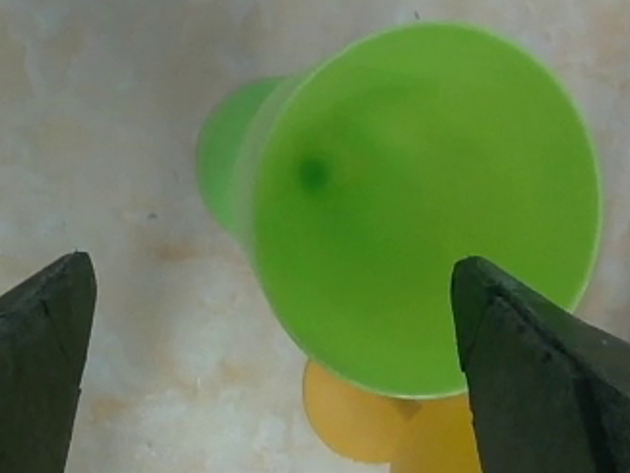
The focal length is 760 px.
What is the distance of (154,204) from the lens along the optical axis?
0.31 m

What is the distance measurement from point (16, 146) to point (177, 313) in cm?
9.6

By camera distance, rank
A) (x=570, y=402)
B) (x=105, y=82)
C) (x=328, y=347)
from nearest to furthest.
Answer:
(x=570, y=402)
(x=328, y=347)
(x=105, y=82)

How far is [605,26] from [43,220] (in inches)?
10.48

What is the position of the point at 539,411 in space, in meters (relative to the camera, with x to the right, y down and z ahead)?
(0.030, 0.023, 0.105)

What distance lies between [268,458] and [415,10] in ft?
0.68

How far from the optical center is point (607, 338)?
0.346 feet

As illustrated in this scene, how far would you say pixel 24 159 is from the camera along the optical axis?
11.78 inches

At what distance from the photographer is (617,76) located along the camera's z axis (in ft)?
1.17

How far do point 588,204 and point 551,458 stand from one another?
0.09 metres

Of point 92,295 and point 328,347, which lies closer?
point 92,295

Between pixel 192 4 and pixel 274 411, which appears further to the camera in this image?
pixel 274 411

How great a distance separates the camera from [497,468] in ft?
0.41

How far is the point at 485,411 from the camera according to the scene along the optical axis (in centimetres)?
13.1

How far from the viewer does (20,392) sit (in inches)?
4.26

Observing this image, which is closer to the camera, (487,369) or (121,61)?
(487,369)

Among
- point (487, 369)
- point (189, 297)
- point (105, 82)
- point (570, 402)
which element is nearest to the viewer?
point (570, 402)

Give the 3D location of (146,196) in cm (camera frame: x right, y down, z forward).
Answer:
(-7.1, -1.7, 31.3)

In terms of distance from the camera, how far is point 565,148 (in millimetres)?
174

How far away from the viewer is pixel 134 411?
1.068ft

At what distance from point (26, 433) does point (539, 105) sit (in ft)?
0.42

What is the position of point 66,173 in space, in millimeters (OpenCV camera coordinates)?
(-102, -26, 304)

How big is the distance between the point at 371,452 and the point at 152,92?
188 mm
